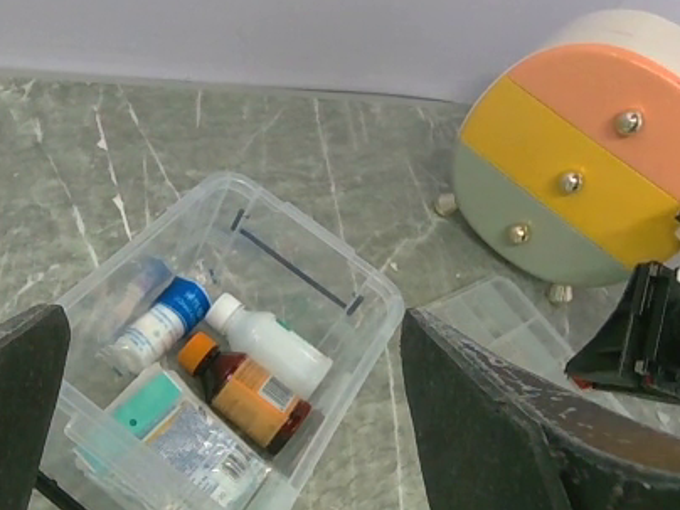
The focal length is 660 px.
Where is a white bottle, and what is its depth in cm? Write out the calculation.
Position in the image: (256, 334)
Edge pixels: (212, 305), (321, 378)
Size in pixels = sqrt((321 - 212)^2 + (378 - 305)^2) = 131 px
True size: about 9.9 cm
Distance from the camera = focal length * true size / size in pixels = 660 * 9.9 / 131 = 49.9 cm
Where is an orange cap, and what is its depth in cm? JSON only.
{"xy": [197, 349], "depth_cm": 47.3}
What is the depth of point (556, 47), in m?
0.581
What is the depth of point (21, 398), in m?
0.125
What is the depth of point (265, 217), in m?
0.488
